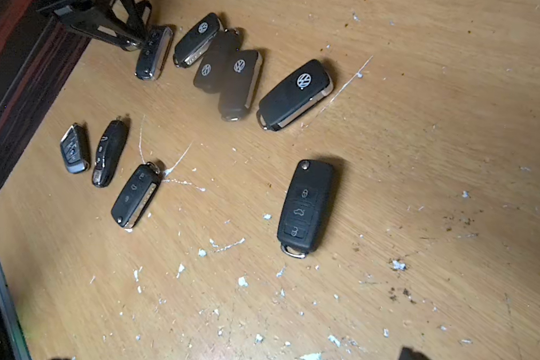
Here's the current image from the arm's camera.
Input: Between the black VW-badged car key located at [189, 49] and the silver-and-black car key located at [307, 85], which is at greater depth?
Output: The black VW-badged car key is deeper.
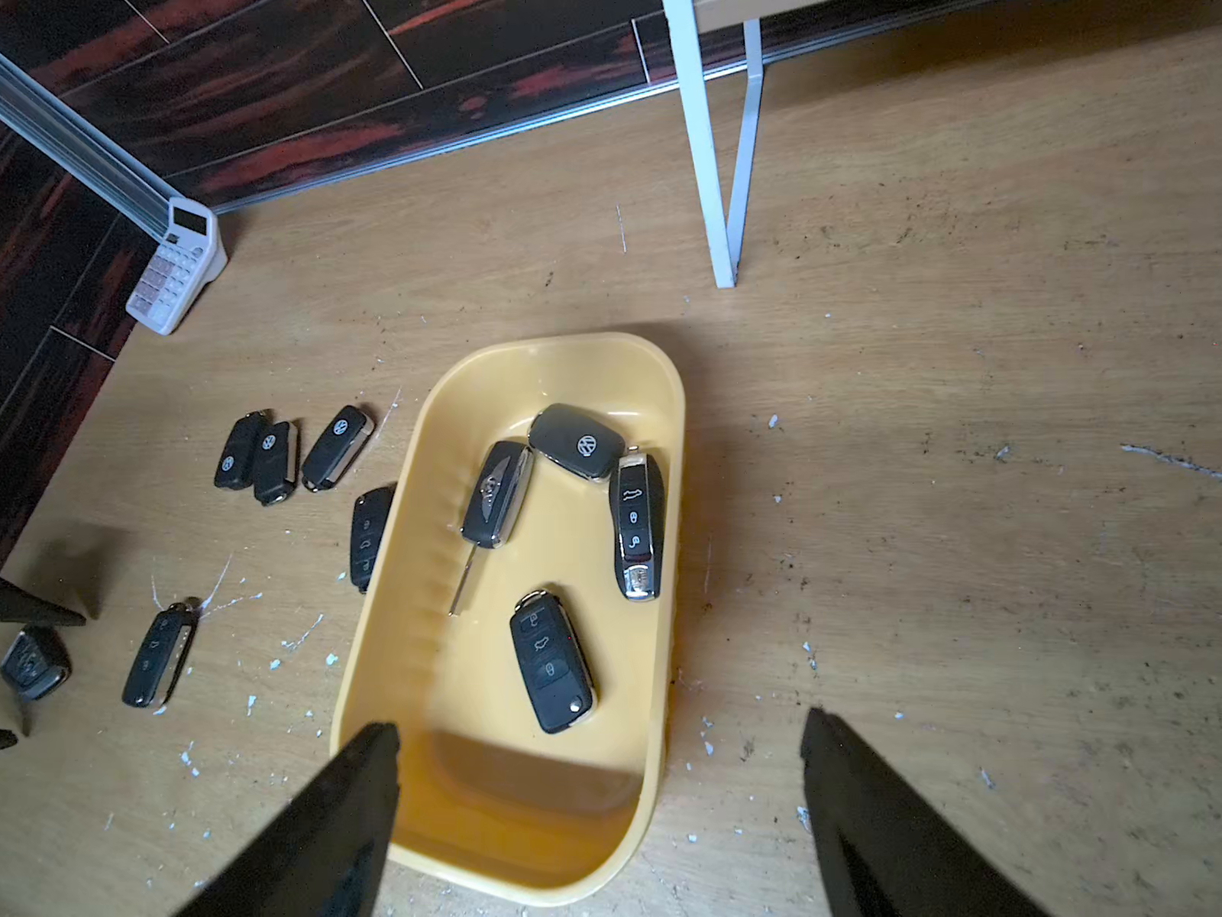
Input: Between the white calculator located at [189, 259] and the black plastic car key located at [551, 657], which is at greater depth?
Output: The white calculator is deeper.
